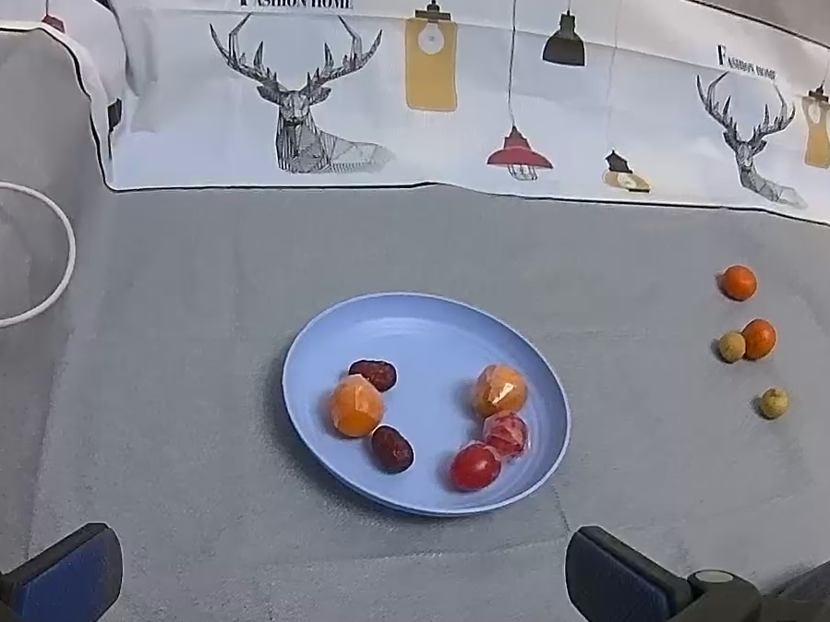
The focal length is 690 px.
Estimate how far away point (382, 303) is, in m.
0.517
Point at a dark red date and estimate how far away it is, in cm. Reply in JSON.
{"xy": [391, 448], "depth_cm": 42.7}
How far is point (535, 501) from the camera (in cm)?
43.1
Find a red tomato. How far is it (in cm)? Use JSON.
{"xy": [473, 468], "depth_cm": 41.7}
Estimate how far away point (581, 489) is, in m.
0.440
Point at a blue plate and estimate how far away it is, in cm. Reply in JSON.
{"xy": [438, 343], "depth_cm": 51.5}
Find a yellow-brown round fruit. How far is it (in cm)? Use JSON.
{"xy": [355, 410], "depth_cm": 43.4}
